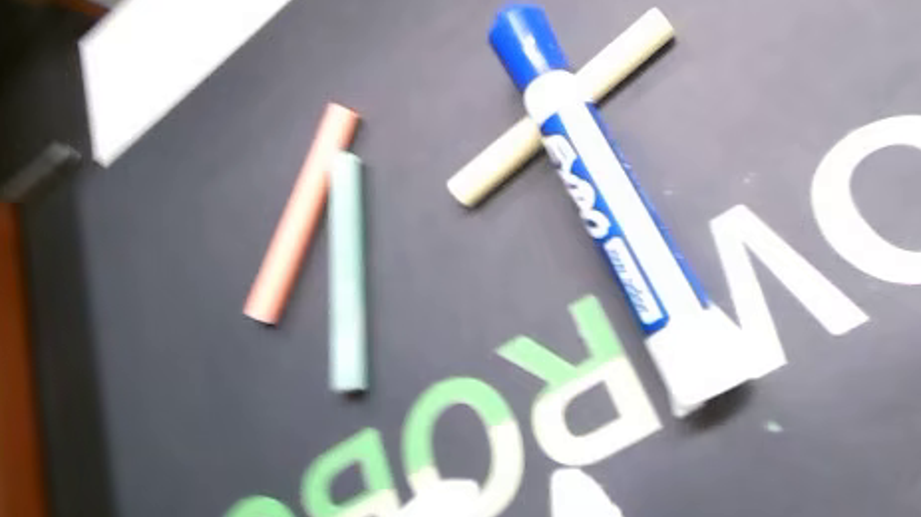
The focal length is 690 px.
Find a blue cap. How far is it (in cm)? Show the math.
Pixel: (524, 40)
Endpoints: (497, 57), (552, 29)
Size in the image = √((552 - 497)² + (57 - 29)²) = 62 px
Physical size ≈ 1.7 cm
Depth = focal length × physical size / size in the image = 690 × 1.7 / 62 = 18.9 cm
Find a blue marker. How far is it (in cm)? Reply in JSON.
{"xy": [701, 354], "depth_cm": 15.9}
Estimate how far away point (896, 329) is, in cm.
15.8
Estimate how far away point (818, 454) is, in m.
0.159
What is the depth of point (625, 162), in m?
0.199
